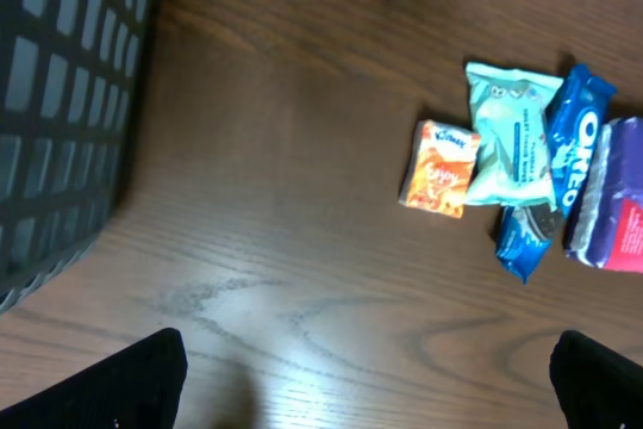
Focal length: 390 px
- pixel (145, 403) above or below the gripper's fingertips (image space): below
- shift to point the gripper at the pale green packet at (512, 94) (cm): right by 12.0, up by 2.2
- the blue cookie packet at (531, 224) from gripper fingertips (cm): 28.5
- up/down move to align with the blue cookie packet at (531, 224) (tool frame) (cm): down by 8.4
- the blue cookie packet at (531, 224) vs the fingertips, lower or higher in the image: higher
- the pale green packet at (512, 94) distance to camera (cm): 31.7
